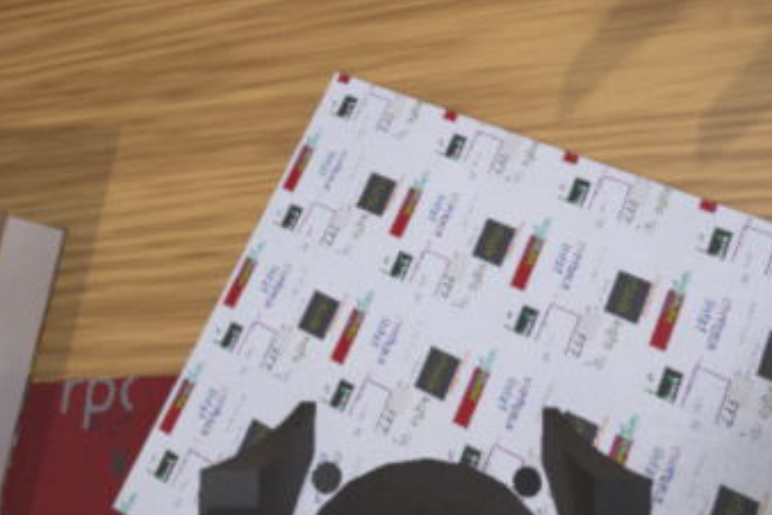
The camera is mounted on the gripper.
How far does the hand need to go straight ahead to be even with the sheet of paper located at (645,336)? [meters] 0.071
Please report the distance between the fingertips and the spot at pixel (757,488). [meters] 0.129
Where is the sheet of paper located at (645,336) left-right relative to the gripper fingers, and how far? [meters] right by 0.081
